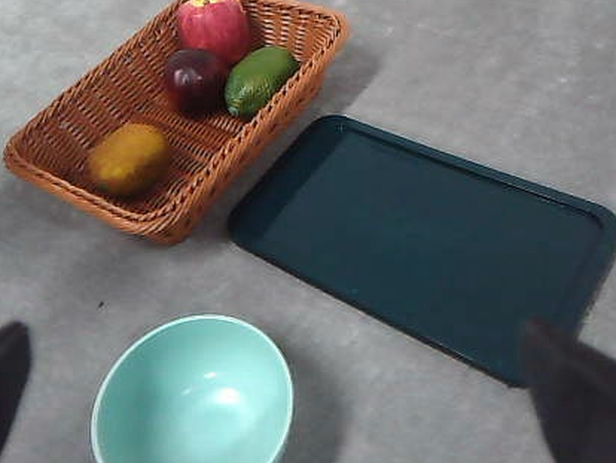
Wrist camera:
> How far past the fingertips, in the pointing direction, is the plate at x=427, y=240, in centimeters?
35.2
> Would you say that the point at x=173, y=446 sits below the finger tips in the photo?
yes
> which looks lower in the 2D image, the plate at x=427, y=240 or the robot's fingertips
the robot's fingertips
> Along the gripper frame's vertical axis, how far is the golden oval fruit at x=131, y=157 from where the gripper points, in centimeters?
down 11.1
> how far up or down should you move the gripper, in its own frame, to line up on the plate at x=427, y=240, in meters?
down 0.155
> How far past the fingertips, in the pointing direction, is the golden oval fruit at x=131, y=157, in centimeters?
41.8
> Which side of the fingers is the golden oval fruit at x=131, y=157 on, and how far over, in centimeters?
left 11.9
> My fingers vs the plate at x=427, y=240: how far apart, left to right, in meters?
right 0.115
